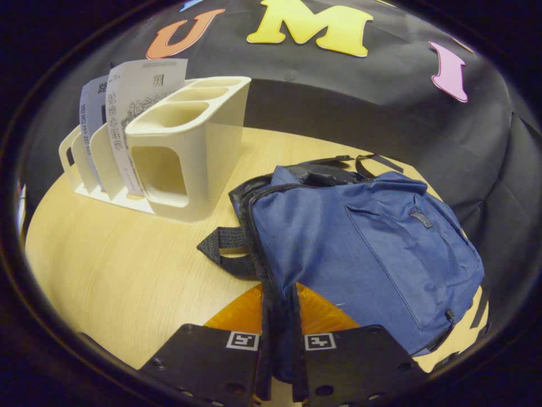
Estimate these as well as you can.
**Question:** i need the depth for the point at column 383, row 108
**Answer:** 43.4 cm

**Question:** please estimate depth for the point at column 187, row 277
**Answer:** 19.8 cm

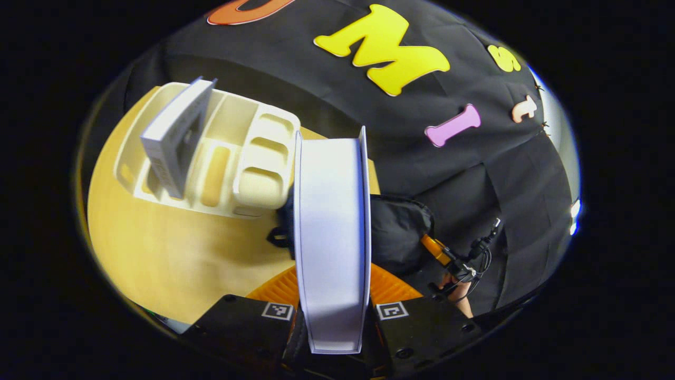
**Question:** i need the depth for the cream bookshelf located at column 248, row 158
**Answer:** 25.1 cm

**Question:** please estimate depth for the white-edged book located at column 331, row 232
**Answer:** 8.5 cm

